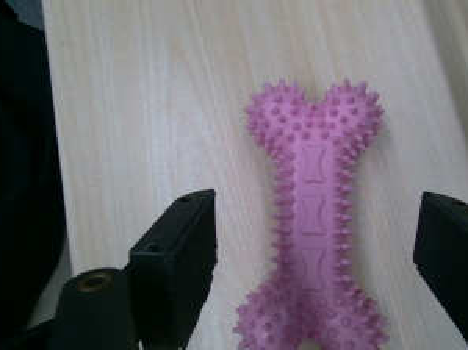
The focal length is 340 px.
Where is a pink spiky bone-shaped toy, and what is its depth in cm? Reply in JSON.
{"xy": [309, 305], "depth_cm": 12.7}
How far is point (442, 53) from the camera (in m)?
0.17
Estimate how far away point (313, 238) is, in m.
0.13
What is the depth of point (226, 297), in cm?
15.6
